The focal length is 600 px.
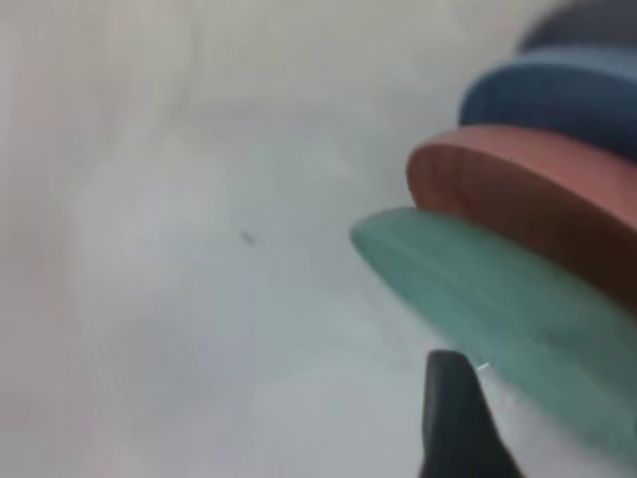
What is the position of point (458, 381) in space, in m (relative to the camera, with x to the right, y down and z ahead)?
(0.026, 0.024, 0.108)

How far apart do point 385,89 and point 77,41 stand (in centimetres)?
25.6

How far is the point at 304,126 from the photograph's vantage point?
41.8 cm

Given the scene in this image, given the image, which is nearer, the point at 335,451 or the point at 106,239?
the point at 335,451

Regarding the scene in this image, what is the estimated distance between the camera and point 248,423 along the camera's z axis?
38.8 cm

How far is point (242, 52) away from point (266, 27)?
0.025 metres

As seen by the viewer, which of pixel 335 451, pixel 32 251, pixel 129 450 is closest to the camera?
pixel 335 451

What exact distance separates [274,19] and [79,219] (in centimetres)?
20.5

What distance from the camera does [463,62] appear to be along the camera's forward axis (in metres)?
0.401

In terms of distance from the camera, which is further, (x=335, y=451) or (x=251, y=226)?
(x=251, y=226)

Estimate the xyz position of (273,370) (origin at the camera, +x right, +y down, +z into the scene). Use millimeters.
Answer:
(-26, 82, 389)

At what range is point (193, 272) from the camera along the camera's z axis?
0.418 m

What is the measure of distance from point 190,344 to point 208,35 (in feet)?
0.747

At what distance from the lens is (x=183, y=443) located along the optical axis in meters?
0.398

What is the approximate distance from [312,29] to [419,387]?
258 mm

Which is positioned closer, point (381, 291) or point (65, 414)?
point (381, 291)

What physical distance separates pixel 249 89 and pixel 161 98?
69 mm

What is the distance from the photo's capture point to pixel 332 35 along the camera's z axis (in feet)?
1.406

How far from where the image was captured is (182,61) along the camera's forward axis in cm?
45.6

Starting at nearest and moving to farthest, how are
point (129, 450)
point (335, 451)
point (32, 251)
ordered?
point (335, 451), point (129, 450), point (32, 251)

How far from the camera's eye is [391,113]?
40.5 centimetres

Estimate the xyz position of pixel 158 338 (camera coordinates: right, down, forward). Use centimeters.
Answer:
(-10.6, 6.4, 41.6)

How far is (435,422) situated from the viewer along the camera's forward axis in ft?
0.317
